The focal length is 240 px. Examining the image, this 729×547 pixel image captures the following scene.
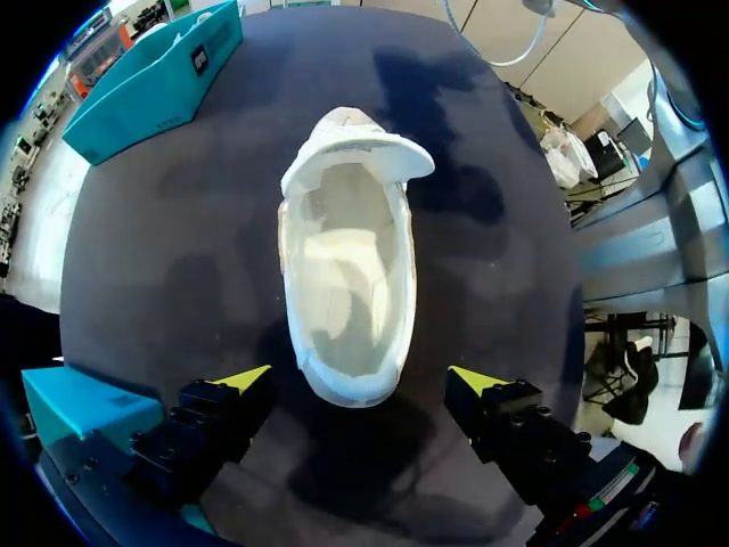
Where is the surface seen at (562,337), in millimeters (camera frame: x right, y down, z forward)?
(307, 90, 268)

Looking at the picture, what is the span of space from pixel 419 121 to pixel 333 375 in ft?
1.139

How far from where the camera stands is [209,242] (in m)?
0.229

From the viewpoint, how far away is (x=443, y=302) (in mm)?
251

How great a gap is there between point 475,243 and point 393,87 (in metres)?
0.289

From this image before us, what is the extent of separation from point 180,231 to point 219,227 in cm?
5.8

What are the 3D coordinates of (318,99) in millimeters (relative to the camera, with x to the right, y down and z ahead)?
(-65, -265, 280)

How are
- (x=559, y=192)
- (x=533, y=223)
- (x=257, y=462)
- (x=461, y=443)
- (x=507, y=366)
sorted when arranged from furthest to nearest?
(x=559, y=192), (x=533, y=223), (x=507, y=366), (x=461, y=443), (x=257, y=462)

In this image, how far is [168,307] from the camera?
0.210 meters

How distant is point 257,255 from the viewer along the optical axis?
0.235 meters

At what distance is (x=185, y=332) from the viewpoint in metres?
0.210

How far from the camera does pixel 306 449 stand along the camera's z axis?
0.679 feet

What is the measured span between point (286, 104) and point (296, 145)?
0.094 metres

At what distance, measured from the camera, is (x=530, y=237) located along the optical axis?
28.5cm

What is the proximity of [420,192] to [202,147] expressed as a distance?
12.10 inches

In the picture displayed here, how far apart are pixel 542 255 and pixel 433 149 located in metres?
0.222

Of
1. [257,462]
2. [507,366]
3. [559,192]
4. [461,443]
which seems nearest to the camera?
[257,462]

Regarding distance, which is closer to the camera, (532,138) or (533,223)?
(533,223)

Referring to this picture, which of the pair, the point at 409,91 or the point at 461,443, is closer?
the point at 461,443

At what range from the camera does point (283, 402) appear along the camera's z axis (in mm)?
214

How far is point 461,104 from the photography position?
0.318 metres

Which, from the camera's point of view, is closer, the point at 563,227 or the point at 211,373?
the point at 211,373

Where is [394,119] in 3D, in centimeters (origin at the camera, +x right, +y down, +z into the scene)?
(4.6, -22.9, 28.8)
